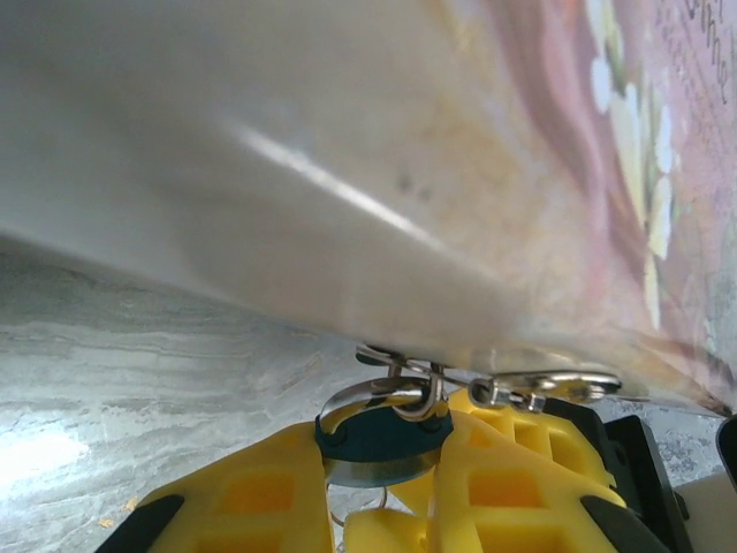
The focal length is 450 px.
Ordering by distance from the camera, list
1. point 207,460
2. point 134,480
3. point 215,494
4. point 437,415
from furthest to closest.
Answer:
point 207,460
point 134,480
point 437,415
point 215,494

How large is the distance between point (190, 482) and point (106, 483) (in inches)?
3.40

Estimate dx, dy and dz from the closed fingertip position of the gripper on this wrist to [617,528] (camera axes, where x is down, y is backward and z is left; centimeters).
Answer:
(-0.4, 3.8, -2.9)

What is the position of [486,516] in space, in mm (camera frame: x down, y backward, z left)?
(31, -58, -15)

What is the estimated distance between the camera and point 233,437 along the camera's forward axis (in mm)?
168

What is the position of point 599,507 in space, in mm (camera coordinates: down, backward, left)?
(30, -59, -30)

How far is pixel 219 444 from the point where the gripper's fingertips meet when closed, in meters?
0.093

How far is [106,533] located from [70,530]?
12 mm

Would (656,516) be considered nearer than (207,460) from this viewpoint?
Yes

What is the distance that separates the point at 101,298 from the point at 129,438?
0.145ft

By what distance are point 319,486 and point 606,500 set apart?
0.040 meters

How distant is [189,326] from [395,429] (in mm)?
90

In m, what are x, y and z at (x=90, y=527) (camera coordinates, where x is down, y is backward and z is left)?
(0.072, -0.128, 0.081)

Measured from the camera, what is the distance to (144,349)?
0.133 meters

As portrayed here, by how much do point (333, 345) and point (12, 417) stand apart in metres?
0.122

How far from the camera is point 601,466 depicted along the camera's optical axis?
12.3cm

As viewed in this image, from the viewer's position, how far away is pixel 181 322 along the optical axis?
14.2cm

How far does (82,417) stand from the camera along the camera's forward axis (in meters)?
0.121

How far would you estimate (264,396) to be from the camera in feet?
0.582

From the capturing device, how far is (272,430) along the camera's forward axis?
18.5cm

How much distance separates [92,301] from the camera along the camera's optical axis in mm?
119

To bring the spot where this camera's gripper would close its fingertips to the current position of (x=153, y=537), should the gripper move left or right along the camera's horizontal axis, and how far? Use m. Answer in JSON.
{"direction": "left", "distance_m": 0.028}

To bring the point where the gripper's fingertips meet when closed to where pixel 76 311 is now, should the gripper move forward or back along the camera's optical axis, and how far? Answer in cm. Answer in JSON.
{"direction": "forward", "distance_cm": 2.3}

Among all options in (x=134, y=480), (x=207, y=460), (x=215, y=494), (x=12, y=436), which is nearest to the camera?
(x=215, y=494)

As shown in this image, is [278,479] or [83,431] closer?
[278,479]

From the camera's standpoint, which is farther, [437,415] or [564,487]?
[437,415]

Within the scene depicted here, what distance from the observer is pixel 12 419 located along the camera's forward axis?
4.24 inches
